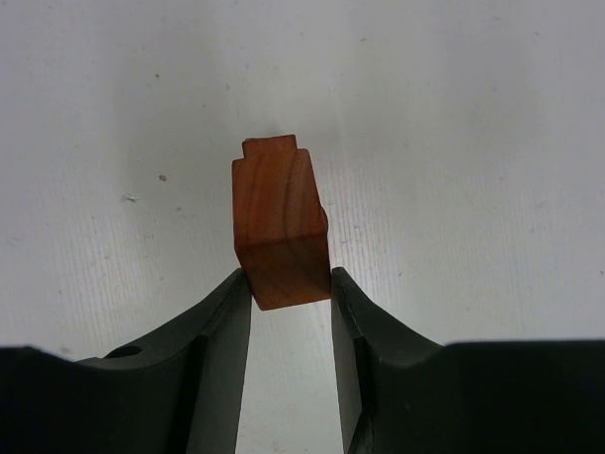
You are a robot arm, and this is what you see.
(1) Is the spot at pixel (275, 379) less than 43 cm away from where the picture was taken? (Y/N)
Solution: Y
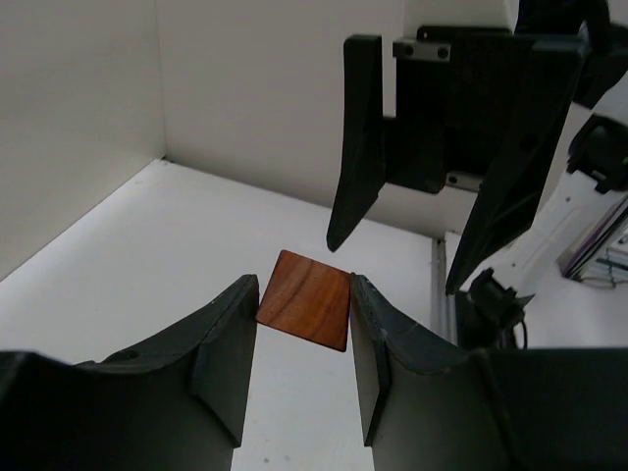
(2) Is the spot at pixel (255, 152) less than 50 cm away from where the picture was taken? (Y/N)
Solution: N
